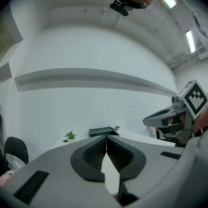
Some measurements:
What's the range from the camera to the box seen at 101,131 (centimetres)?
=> 57.4
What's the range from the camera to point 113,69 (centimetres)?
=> 68.1
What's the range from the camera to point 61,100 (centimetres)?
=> 60.9
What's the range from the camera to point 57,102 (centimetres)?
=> 59.5
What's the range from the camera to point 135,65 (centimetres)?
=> 82.4
